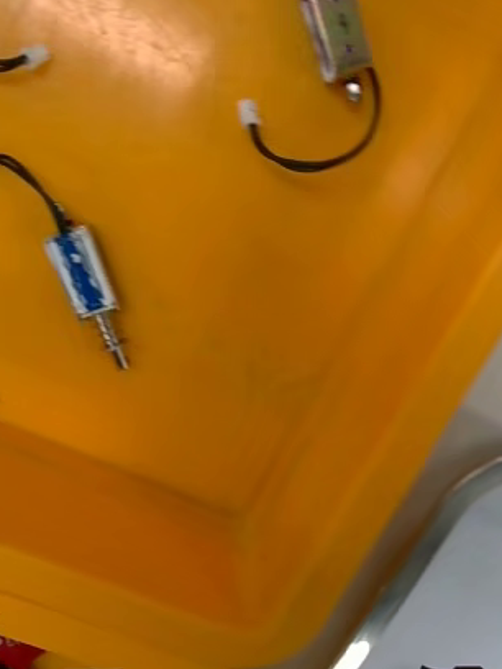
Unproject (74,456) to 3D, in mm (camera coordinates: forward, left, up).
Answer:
(251, 68, -48)

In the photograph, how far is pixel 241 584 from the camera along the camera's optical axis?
22.5 cm

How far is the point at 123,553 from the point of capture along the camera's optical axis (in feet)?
0.697

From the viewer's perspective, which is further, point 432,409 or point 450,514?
point 450,514

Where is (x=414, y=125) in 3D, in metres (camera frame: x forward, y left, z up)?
(0.229, -0.057, 0.073)

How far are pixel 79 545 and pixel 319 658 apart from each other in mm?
136

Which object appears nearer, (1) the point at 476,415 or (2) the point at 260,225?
(2) the point at 260,225

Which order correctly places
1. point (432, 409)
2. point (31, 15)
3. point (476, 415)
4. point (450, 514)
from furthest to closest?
1. point (476, 415)
2. point (450, 514)
3. point (31, 15)
4. point (432, 409)

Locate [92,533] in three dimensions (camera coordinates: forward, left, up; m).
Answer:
(0.214, 0.053, -0.067)

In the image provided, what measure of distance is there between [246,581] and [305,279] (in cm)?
11.2

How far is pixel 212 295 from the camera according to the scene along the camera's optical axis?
240 mm

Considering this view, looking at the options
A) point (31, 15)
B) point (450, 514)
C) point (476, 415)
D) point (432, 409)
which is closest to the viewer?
point (432, 409)

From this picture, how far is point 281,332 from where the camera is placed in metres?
0.245

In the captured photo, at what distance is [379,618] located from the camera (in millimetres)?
256

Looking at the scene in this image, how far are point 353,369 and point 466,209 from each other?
2.63 inches

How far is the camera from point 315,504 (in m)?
0.210

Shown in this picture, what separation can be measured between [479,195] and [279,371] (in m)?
0.096

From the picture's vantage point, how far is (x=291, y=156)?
22.9 centimetres

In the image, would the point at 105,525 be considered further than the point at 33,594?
Yes

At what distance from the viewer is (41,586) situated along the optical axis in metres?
0.193

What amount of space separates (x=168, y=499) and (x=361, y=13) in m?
0.188

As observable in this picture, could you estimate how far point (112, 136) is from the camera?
22.3cm

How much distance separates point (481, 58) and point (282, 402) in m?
0.142
